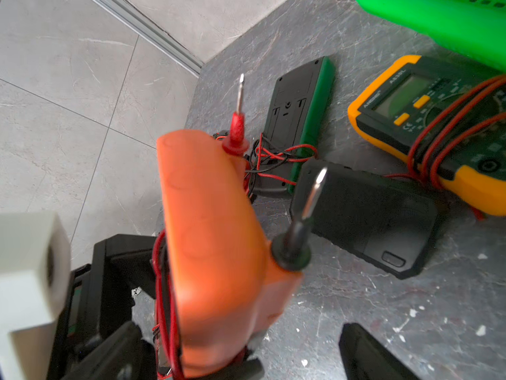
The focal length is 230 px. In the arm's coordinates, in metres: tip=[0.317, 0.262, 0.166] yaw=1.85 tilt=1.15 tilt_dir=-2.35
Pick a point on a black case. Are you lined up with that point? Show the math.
Black case: pixel (371, 217)
Spot straight below the gripper: (382, 328)
Gap right in the image ≈ 0.025 m (measured parallel to the ground, though from here the point appears left of the landing spot)
Gap up in the image ≈ 0.073 m
Image right, in the arm's axes = (cos(yaw), sin(yaw)) = (cos(1.85), sin(1.85)) = (-0.276, 0.961)
Image up, in the arm's axes = (-sin(yaw), cos(yaw)) = (-0.961, -0.276)
Move = gap right × image right + gap up × image up = 0.025 × (-0.276, 0.961) + 0.073 × (-0.961, -0.276) = (-0.077, 0.004) m
Target = tip + move = (0.317, 0.262) + (-0.077, 0.004) = (0.240, 0.266) m
Distance to move = √((-0.077)² + 0.004²) = 0.077 m
Lined up (within 0.02 m)? 0.077 ≥ 0.02, so no
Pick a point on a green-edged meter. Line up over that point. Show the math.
Green-edged meter: pixel (301, 105)
Spot straight below the gripper: (382, 328)
Gap right in the image ≈ -0.024 m
Gap up in the image ≈ 0.228 m
Image right, in the arm's axes = (cos(yaw), sin(yaw)) = (cos(1.85), sin(1.85)) = (-0.276, 0.961)
Image up, in the arm's axes = (-sin(yaw), cos(yaw)) = (-0.961, -0.276)
Move = gap right × image right + gap up × image up = -0.024 × (-0.276, 0.961) + 0.228 × (-0.961, -0.276) = (-0.212, -0.086) m
Target = tip + move = (0.317, 0.262) + (-0.212, -0.086) = (0.105, 0.176) m
Distance to move = √((-0.212)² + (-0.086)²) = 0.229 m
Already lined up (within 0.02 m)? 0.229 ≥ 0.02, so no
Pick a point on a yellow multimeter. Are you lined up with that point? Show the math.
Yellow multimeter: pixel (458, 139)
Spot straight below the gripper: (382, 328)
Gap right in the image ≈ 0.087 m
Gap up in the image ≈ 0.099 m
Image right, in the arm's axes = (cos(yaw), sin(yaw)) = (cos(1.85), sin(1.85)) = (-0.276, 0.961)
Image up, in the arm's axes = (-sin(yaw), cos(yaw)) = (-0.961, -0.276)
Move = gap right × image right + gap up × image up = 0.087 × (-0.276, 0.961) + 0.099 × (-0.961, -0.276) = (-0.119, 0.056) m
Target = tip + move = (0.317, 0.262) + (-0.119, 0.056) = (0.198, 0.318) m
Distance to move = √((-0.119)² + 0.056²) = 0.132 m
Lined up (within 0.02 m)? 0.132 ≥ 0.02, so no
